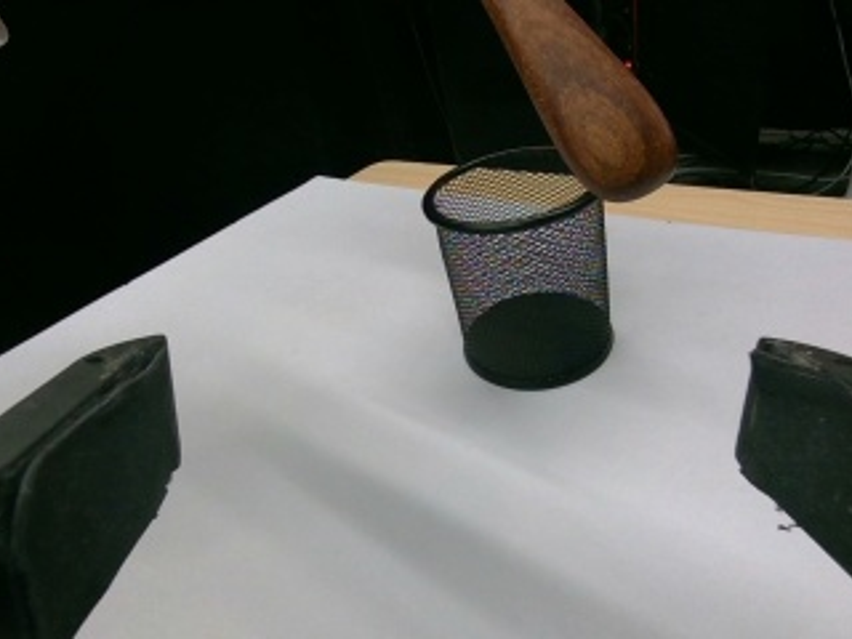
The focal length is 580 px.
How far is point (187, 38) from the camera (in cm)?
90.0
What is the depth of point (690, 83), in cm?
168.1
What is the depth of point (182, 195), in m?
0.945
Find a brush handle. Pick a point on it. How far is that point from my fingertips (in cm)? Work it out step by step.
Where the fingertips would meet: at (449, 352), depth ~ 11.2 cm
Brush handle: at (597, 110), depth ~ 15.0 cm
Ahead = object depth - fingertip depth = 15.0 - 11.2 = 3.8 cm
Right of the fingertips ~ 4.2 cm
Down from the fingertips ~ -6.1 cm
Straight-line distance = sqrt(ahead**2 + right**2 + down**2) = sqrt(3.8**2 + 4.2**2 + (-6.1)**2) = 8.3 cm
